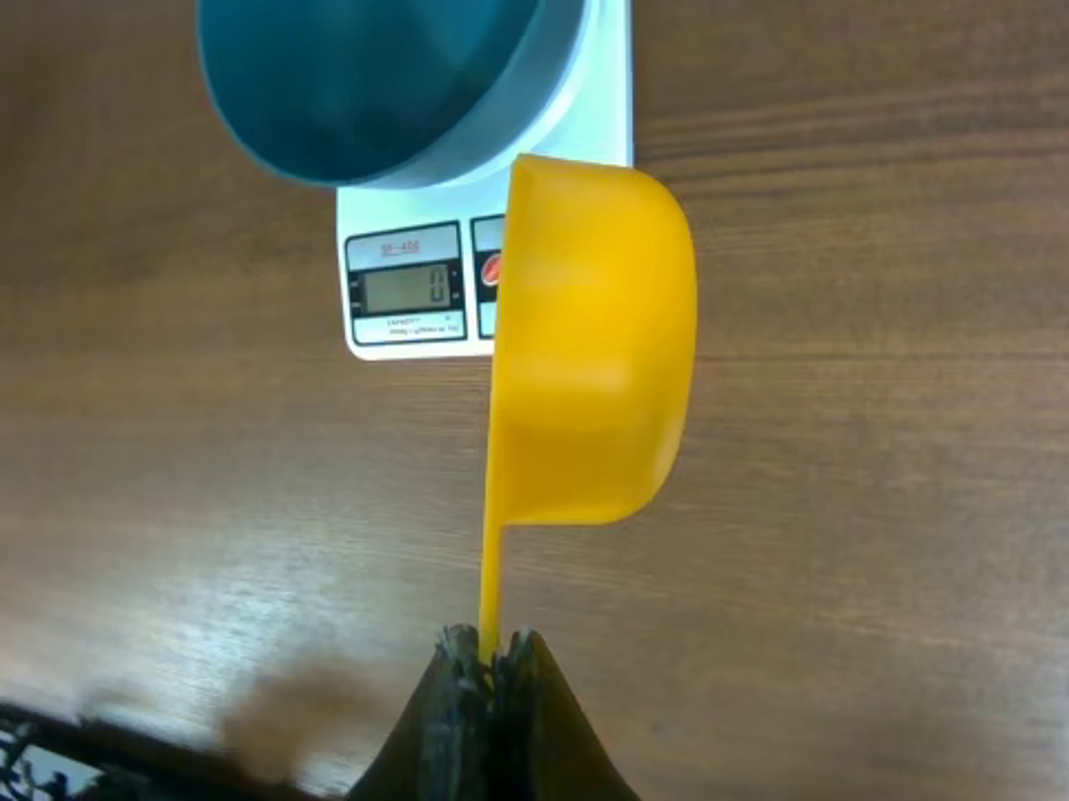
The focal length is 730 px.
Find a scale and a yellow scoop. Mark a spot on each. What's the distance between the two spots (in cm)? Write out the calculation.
Scale: at (417, 234), depth ≈ 35.0 cm
Yellow scoop: at (595, 323), depth ≈ 9.5 cm
Difference in the image plane ≈ 8.8 cm
Depth difference = 35.0 − 9.5 = 25.5 cm
Straight-line distance = √(difference in the image plane² + depth difference²) = √(8.8² + 25.5²) = 27.0 cm
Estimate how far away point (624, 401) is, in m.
0.097
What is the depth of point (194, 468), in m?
0.452
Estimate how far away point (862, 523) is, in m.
0.283
